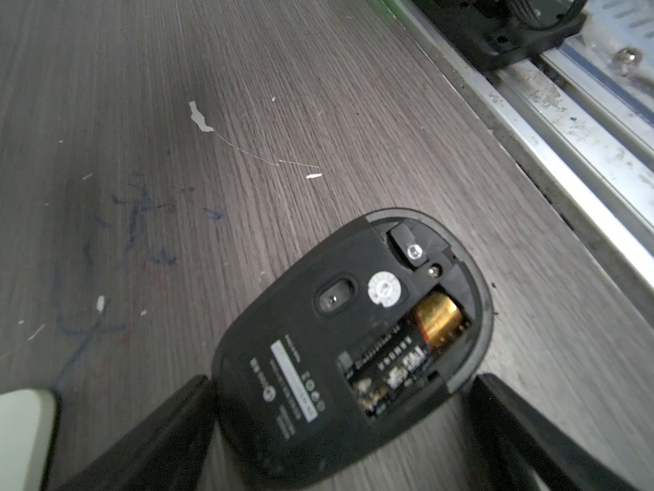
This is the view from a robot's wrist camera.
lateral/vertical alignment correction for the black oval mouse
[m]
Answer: 0.013 m to the right, then 0.039 m up
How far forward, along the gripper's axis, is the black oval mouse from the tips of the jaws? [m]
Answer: 0.010 m
